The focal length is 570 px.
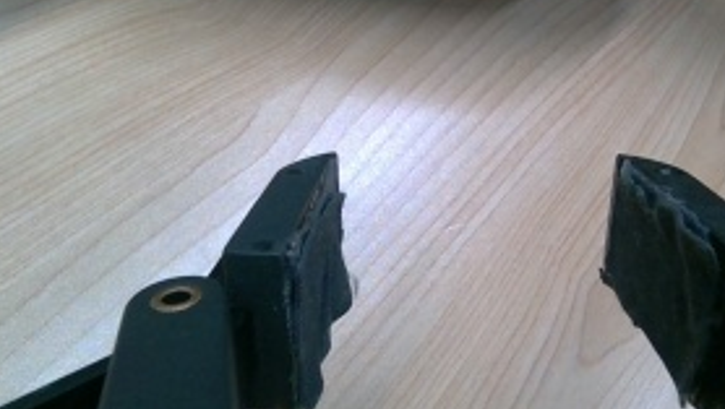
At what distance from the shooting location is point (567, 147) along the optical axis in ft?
0.67

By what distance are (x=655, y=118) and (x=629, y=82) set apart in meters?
0.02

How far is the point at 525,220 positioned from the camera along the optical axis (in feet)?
0.61

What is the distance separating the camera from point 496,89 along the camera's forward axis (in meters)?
0.21

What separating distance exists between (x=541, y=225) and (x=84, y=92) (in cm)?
15.2

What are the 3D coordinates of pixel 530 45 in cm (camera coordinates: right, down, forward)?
(6.9, -6.5, 22.3)

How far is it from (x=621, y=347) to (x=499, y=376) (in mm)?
43

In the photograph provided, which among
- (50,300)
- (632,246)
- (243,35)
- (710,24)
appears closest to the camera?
(632,246)

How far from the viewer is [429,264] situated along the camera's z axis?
175 mm

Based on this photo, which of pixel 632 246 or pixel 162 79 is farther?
pixel 162 79

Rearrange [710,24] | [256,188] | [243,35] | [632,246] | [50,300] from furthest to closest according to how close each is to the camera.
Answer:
1. [710,24]
2. [243,35]
3. [256,188]
4. [50,300]
5. [632,246]

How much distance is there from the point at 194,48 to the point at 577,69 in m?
0.15

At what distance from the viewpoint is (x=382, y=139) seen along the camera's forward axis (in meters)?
0.19

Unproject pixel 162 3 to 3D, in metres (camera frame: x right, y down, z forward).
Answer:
(-0.069, -0.070, 0.203)

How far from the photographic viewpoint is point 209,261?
165 mm

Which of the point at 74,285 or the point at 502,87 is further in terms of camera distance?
the point at 502,87

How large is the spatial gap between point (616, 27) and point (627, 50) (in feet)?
0.04

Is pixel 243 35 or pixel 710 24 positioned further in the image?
pixel 710 24

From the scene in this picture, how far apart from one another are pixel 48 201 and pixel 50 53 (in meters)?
0.05

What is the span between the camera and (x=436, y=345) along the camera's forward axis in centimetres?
16.4

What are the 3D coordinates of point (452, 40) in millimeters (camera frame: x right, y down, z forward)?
(35, -64, 217)

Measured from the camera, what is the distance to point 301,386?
8.0 centimetres

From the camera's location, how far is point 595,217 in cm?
19.2
